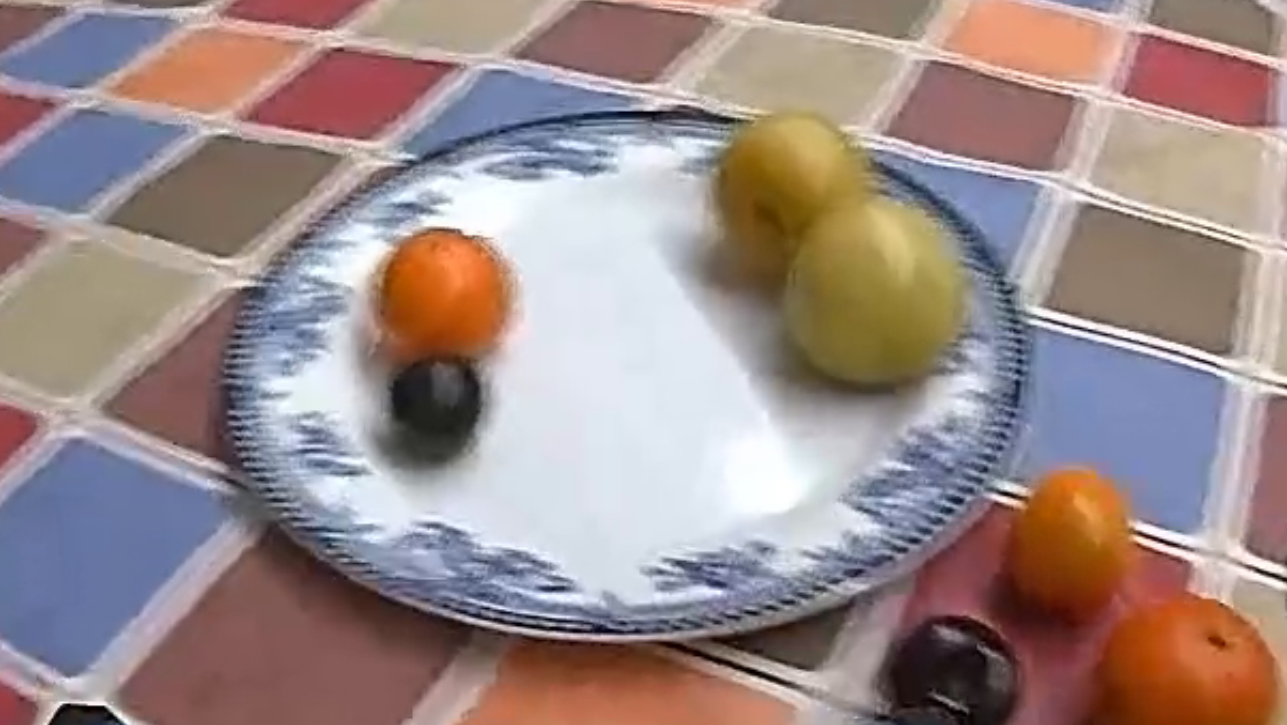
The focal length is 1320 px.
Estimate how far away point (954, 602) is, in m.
0.289
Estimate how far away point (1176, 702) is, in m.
0.231
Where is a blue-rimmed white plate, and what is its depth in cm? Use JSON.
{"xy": [650, 477], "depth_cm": 32.5}
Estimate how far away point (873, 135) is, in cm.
44.5
